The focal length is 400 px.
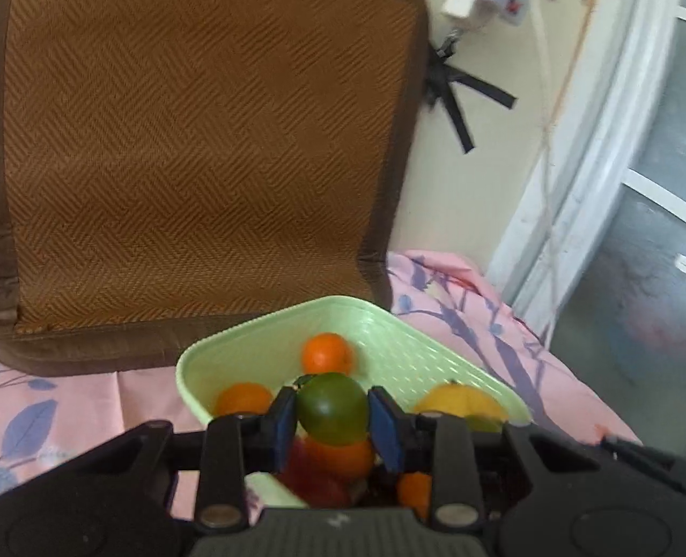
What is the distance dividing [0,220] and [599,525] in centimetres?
36.2

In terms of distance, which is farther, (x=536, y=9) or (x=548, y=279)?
(x=548, y=279)

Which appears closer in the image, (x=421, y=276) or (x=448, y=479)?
(x=448, y=479)

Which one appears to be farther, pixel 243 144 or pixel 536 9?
pixel 536 9

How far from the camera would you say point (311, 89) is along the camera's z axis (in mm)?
298

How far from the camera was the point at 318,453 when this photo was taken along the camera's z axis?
0.19 meters

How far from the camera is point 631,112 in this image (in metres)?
0.40

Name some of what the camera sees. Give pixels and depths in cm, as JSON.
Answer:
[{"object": "basket", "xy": [398, 334], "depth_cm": 29.7}]

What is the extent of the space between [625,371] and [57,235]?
2.163 feet

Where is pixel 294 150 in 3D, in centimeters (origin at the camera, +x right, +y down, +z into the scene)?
(-4.0, -10.7, 31.9)

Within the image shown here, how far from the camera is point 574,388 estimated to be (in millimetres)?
380

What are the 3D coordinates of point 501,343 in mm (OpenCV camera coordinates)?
(167, 67, 393)

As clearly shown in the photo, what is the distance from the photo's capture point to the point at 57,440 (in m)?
0.17

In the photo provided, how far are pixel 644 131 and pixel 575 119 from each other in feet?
0.35

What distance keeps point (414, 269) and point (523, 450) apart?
37.5cm

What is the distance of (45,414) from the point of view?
0.18 m

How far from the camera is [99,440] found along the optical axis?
180 millimetres

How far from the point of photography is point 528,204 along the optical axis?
0.55 m
